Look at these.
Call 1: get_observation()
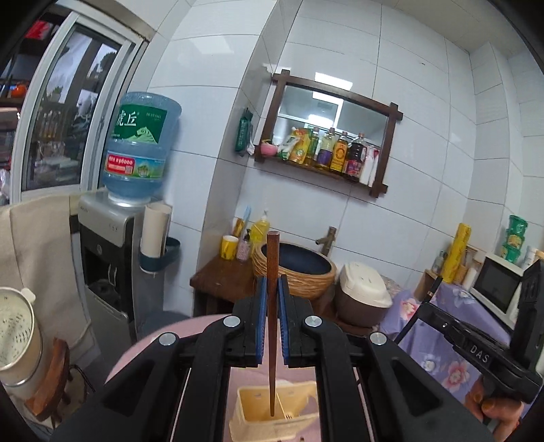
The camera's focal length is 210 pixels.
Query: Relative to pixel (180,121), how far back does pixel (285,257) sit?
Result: 329 millimeters
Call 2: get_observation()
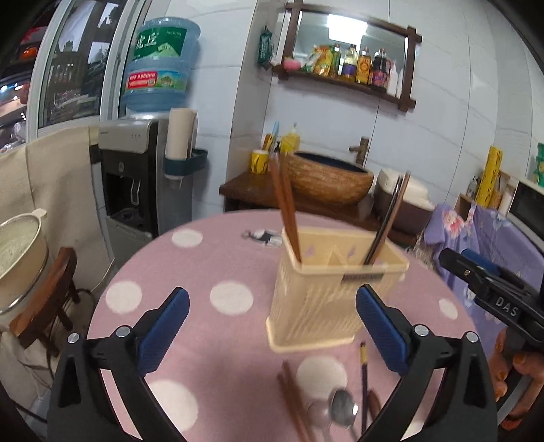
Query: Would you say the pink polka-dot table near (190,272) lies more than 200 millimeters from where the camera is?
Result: yes
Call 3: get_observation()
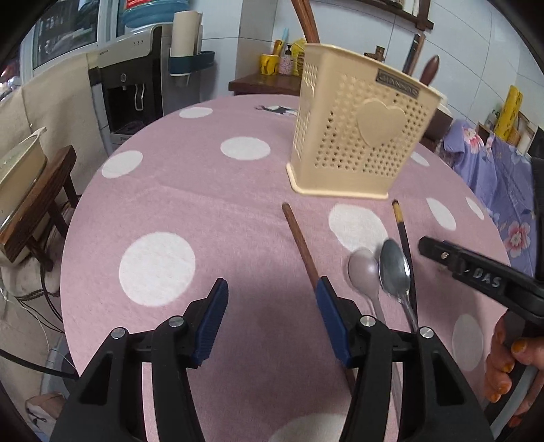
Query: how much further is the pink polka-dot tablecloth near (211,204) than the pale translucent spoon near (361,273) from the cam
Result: 42 millimeters
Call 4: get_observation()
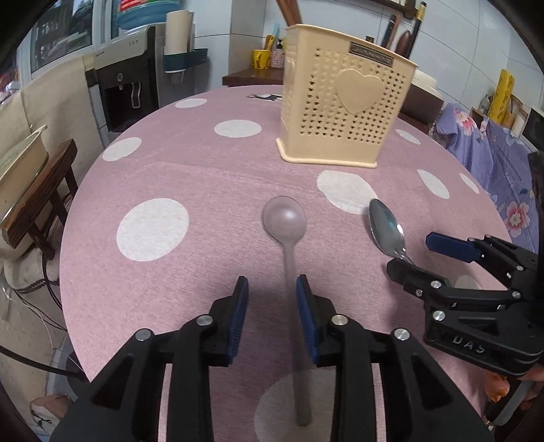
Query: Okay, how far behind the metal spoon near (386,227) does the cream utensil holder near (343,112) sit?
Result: 25 millimeters
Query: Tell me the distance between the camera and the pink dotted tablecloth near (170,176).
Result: 198 millimeters
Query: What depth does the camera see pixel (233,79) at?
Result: 609 millimeters
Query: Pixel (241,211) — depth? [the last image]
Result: 174 millimeters
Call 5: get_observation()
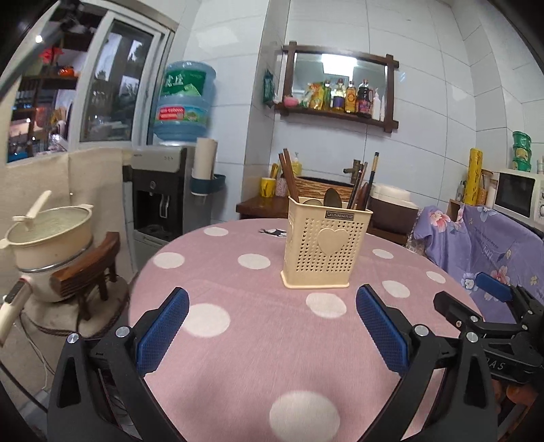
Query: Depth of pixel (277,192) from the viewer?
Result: 1203 millimeters
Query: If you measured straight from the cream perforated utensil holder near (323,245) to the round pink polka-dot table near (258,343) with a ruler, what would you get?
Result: 187 millimeters
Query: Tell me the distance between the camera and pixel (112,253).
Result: 370 millimeters
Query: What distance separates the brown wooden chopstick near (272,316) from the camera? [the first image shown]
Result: 116 millimeters
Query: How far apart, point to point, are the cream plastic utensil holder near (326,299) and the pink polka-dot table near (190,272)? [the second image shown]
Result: 252 millimeters
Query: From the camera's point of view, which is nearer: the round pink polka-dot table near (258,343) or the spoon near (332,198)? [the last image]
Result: the round pink polka-dot table
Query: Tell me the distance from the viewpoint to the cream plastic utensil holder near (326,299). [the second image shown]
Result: 195 millimeters
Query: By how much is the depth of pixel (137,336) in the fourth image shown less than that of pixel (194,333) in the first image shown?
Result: 443 millimeters
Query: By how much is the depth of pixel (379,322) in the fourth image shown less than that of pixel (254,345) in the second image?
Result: 129 millimeters
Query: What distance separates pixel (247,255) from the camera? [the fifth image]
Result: 466 millimeters
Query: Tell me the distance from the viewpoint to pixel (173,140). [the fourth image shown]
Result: 249 millimeters
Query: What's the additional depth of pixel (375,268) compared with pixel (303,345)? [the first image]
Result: 1069 millimeters
